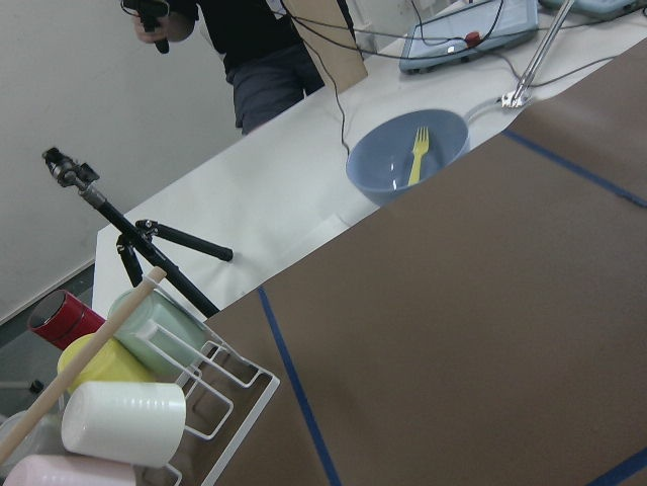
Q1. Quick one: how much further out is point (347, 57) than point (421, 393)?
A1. Relative to the camera, point (347, 57) is deeper than point (421, 393) by 66.9 centimeters.

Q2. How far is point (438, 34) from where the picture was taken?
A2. The scene depth at point (438, 34) is 107.1 centimeters.

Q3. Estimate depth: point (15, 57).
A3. From the lens, point (15, 57) is about 190.9 centimeters away.

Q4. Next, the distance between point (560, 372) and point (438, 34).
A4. The vector from point (560, 372) to point (438, 34) has a length of 89.5 centimeters.

